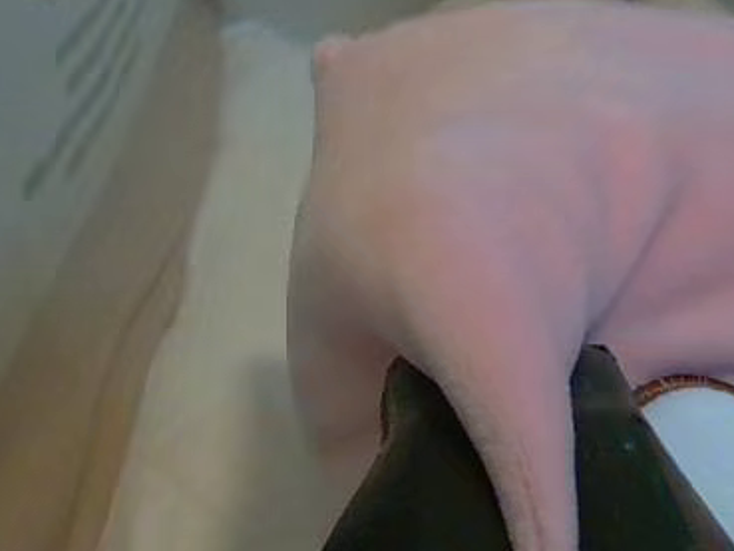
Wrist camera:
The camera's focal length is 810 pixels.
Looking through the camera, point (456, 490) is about 6.3 cm away.
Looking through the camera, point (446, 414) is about 6.8 cm away.
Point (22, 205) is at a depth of 34.3 cm.
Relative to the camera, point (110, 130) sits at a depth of 47.5 cm.
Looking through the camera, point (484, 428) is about 6.5 cm away.
